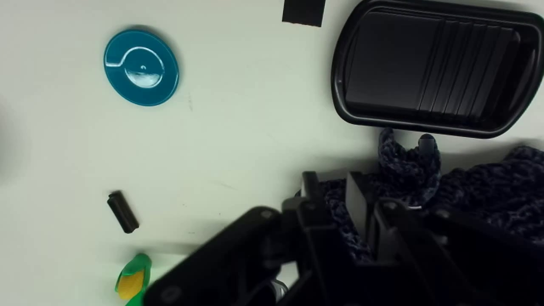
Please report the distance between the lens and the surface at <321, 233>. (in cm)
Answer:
10.2 centimetres.
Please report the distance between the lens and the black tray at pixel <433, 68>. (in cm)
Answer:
40.1 centimetres.
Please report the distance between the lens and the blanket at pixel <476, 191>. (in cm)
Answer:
43.1 centimetres.
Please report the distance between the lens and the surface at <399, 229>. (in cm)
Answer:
10.4 centimetres.
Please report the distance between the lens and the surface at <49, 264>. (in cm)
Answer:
55.3 centimetres.
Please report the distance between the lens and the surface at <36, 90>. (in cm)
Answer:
43.3 centimetres.
